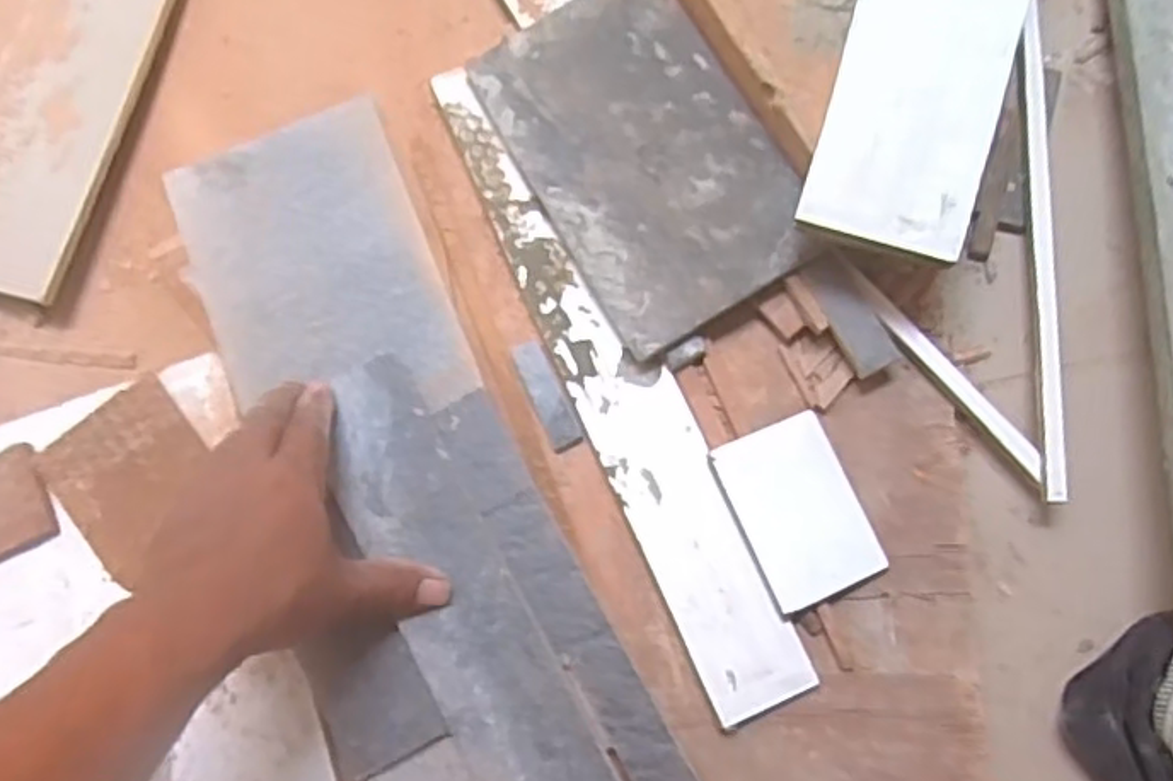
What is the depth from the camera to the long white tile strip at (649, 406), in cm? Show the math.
Opposite edges: (465, 72), (774, 710)
True size across the line of sight ≈ 38.7 cm
Size in pixels = √((774 − 465)² + (710 − 72)²) = 709 px
Focal length ≈ 960 px
Depth = focal length × true size ÷ size in pixels = 960 × 38.7 ÷ 709 = 52.4 cm
